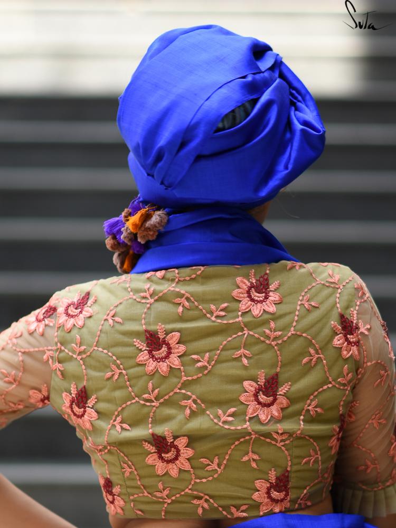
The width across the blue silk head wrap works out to 0.22 meters.
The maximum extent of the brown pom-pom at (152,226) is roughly 0.04 meters.
